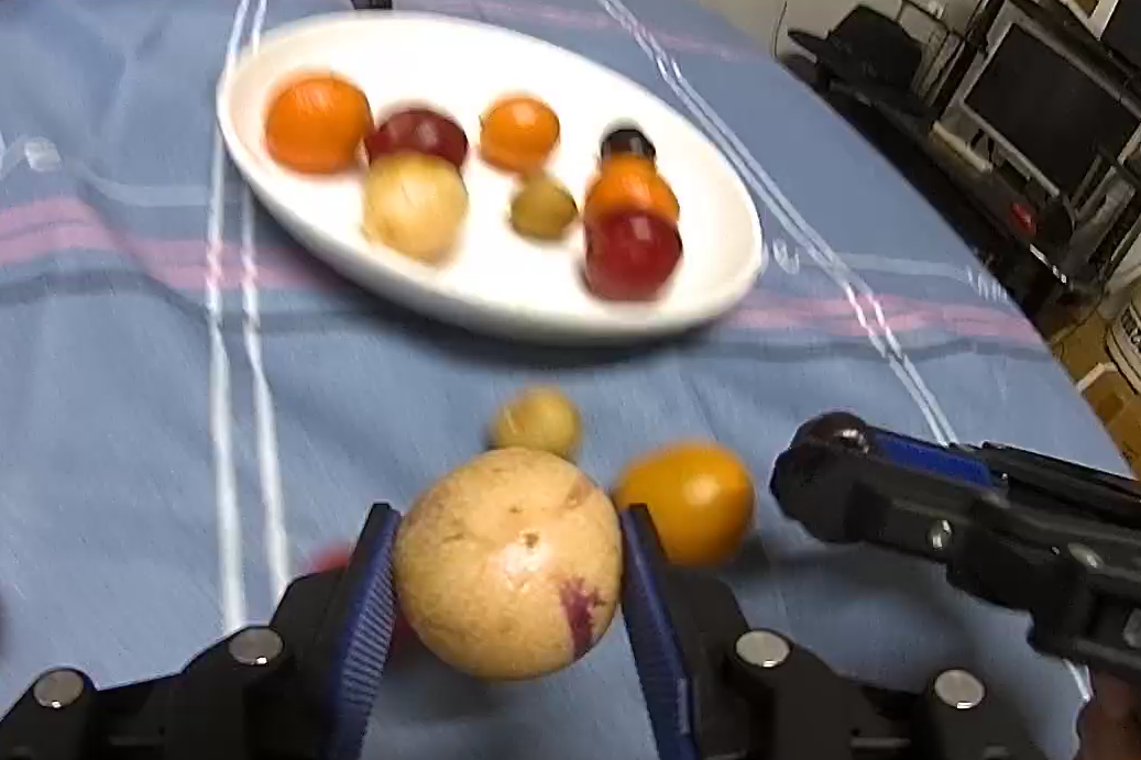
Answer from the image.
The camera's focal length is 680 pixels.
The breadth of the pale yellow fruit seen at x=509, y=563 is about 3.7 cm.
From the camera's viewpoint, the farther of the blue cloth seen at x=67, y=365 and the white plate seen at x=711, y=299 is the white plate.
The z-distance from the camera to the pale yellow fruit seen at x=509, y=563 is 9.8 cm.
